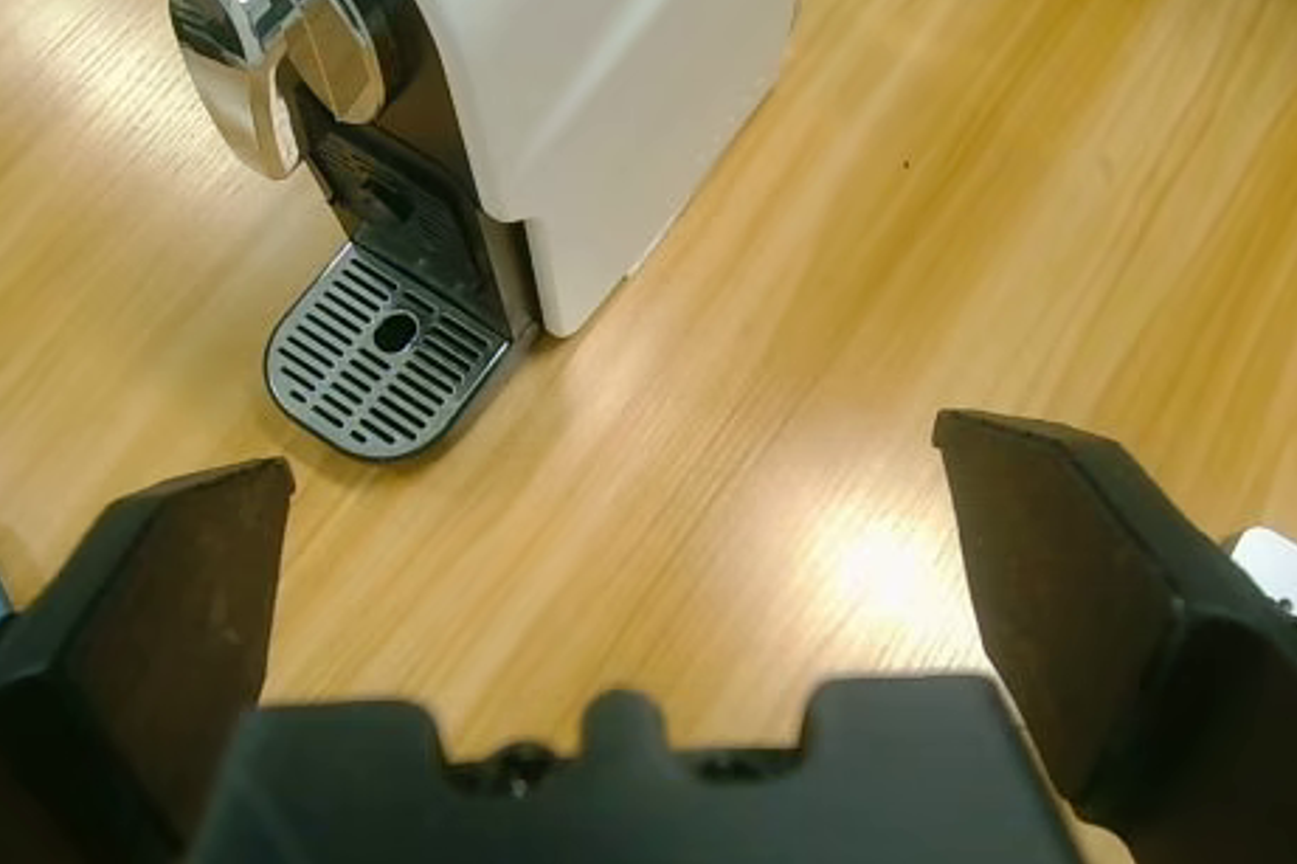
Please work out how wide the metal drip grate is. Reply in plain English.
Roughly 82 millimeters.
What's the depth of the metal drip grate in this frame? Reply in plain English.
Looks like 337 millimeters.
